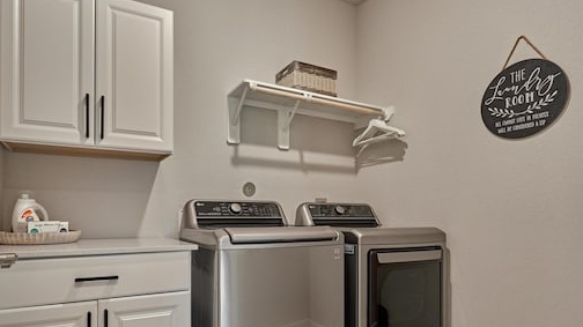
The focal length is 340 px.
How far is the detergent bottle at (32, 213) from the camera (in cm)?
160.7
